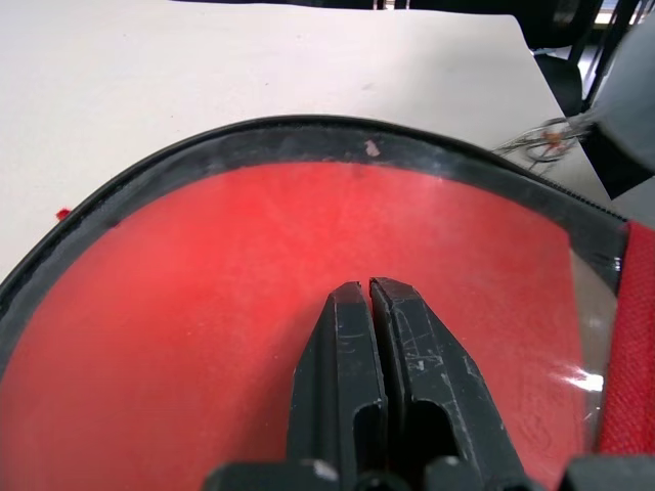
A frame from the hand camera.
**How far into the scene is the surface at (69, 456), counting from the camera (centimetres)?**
around 8.6 centimetres

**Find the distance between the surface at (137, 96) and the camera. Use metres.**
around 0.219 metres

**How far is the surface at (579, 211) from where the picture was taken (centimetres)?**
around 13.5 centimetres

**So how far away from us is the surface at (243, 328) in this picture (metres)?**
around 0.107 metres

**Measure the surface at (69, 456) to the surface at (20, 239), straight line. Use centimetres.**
around 8.7 centimetres

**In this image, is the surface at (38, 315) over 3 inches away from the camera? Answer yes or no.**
yes

